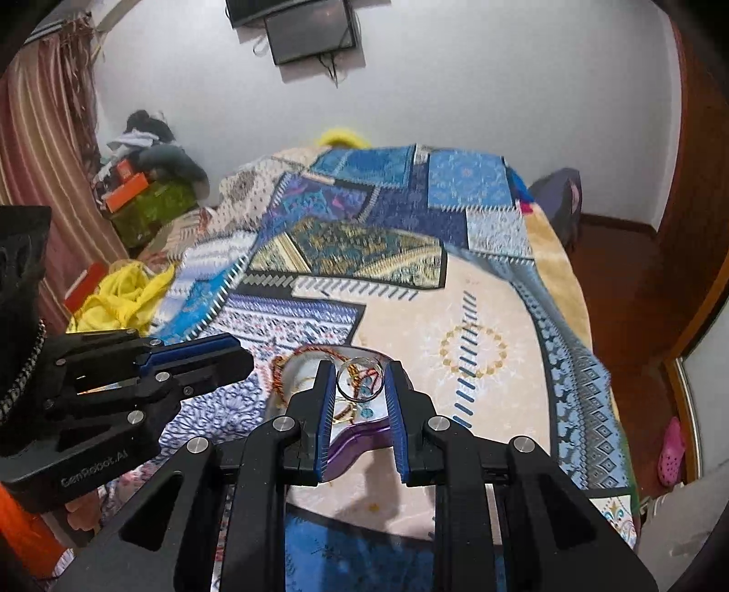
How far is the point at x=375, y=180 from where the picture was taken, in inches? approximately 25.9 in
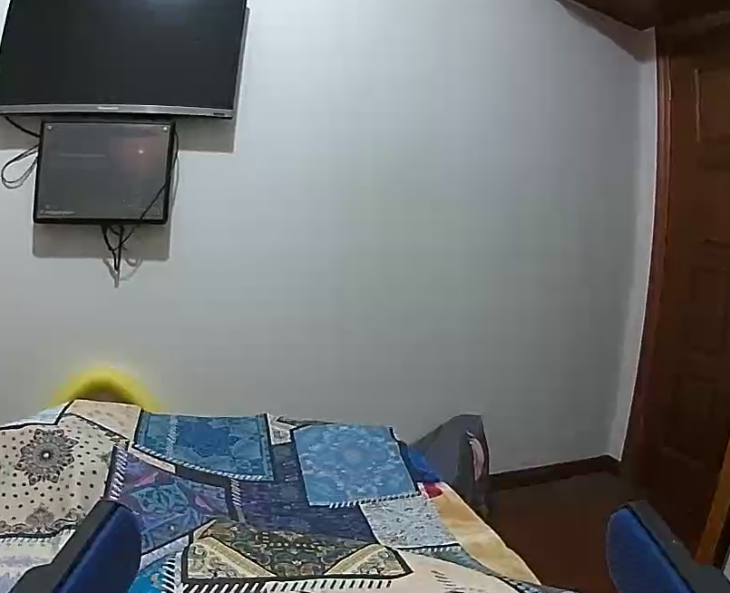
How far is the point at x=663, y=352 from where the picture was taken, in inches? approximately 81.3 in
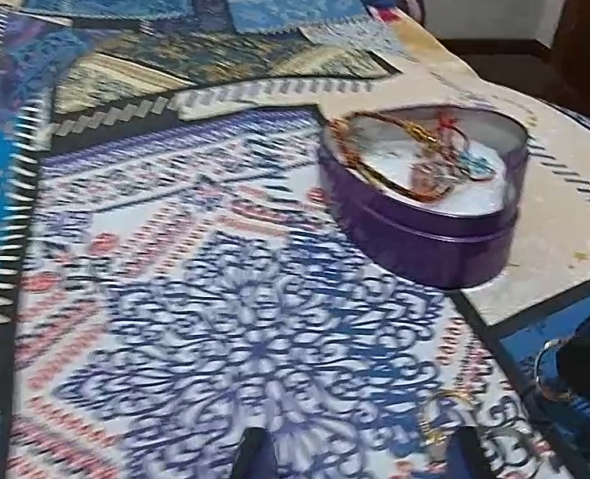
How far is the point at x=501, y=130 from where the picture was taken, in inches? approximately 9.0 in
